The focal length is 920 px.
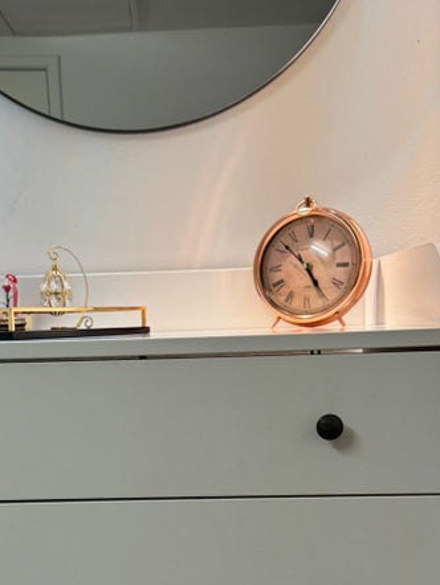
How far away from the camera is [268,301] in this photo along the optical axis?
1338mm

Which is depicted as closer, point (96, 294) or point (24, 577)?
point (24, 577)

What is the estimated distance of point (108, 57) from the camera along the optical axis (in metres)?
1.54

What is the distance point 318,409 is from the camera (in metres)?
1.06

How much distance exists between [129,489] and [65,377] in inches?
5.8

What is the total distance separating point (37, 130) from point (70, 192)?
113 mm

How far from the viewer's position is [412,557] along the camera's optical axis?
1058 mm

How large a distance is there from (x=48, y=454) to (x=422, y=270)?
0.52 m

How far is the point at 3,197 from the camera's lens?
1.53m

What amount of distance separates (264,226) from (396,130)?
26 cm

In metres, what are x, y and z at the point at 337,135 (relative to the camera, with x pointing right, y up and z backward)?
(0.18, 0.25, -1.55)

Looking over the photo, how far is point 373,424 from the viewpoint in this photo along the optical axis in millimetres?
1058

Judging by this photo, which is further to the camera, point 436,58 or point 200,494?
point 436,58

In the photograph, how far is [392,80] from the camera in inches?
61.2

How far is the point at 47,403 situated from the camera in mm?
1042

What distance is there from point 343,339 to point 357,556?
0.25m

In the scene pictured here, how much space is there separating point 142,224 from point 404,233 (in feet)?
1.39

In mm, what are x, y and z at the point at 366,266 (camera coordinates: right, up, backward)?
(199, 33, -1310)

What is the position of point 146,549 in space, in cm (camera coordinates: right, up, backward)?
(-8, -30, -104)

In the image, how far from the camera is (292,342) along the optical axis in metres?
1.05

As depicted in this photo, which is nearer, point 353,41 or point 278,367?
point 278,367
